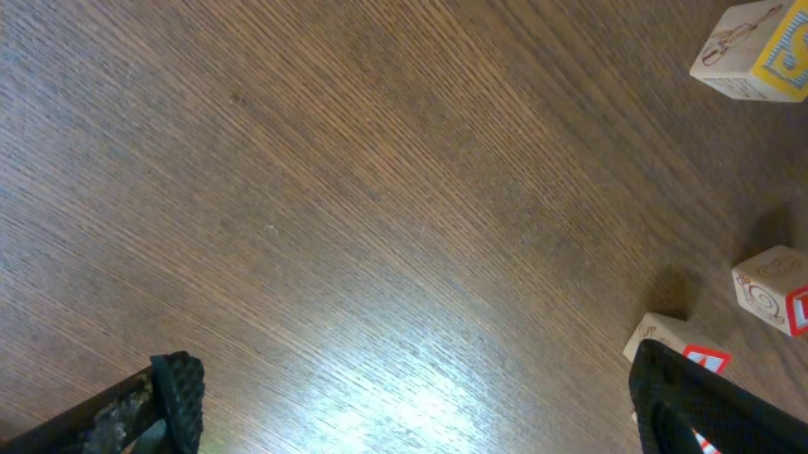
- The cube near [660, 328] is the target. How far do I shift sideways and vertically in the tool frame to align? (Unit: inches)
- right: 6 inches, then down: 3 inches
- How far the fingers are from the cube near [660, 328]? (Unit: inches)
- 8 inches
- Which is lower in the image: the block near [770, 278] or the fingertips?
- the fingertips
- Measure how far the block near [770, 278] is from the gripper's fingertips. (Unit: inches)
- 9 inches
